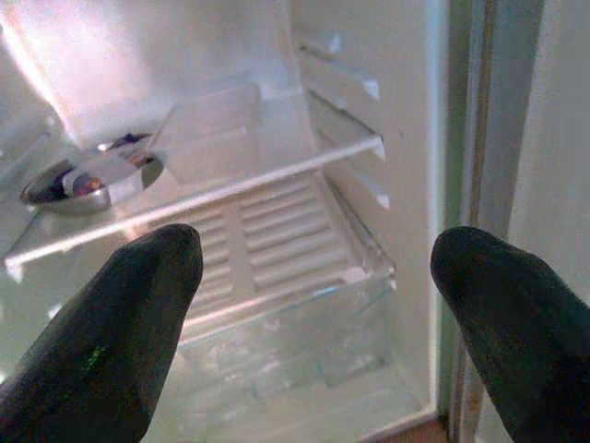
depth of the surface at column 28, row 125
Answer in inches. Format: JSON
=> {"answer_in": 17.7}
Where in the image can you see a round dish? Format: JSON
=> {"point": [93, 175]}
